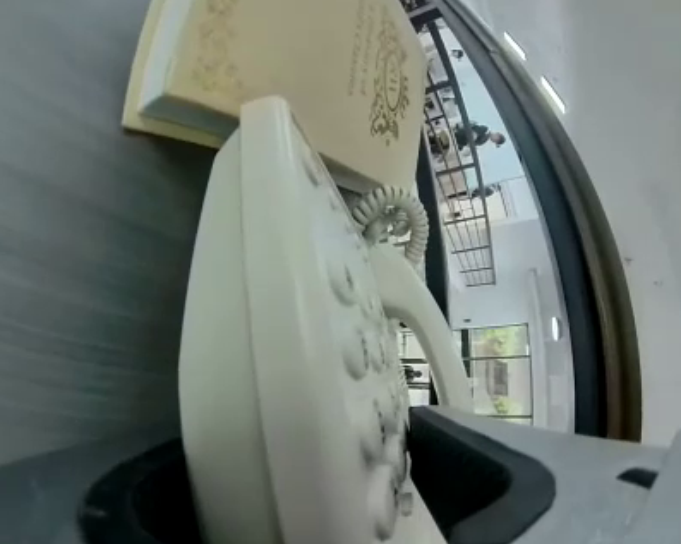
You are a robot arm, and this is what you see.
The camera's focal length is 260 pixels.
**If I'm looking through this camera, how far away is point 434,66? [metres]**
It's roughly 2.17 m from the lens.

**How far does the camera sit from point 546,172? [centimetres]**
About 30 cm.

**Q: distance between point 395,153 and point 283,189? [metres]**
It's about 0.13 m.

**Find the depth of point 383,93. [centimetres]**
The camera is 14 cm from point 383,93.

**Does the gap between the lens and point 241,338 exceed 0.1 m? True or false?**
false

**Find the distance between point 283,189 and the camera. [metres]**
Roughly 0.07 m from the viewpoint.

